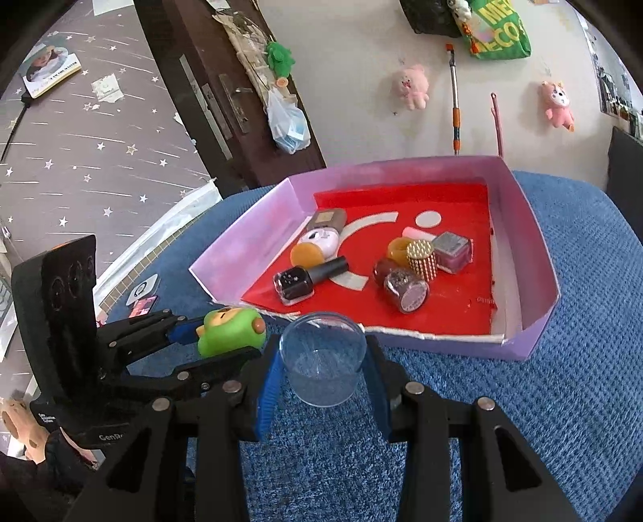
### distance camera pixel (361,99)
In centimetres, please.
106.6 centimeters

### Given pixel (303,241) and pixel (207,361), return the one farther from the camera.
Pixel (303,241)

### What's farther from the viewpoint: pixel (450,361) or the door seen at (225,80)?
The door seen at (225,80)

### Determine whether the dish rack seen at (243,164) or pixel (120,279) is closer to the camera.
I can't see the dish rack here.

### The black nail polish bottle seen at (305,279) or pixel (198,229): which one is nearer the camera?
The black nail polish bottle seen at (305,279)

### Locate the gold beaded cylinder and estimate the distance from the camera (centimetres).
(421,262), 19.4 centimeters

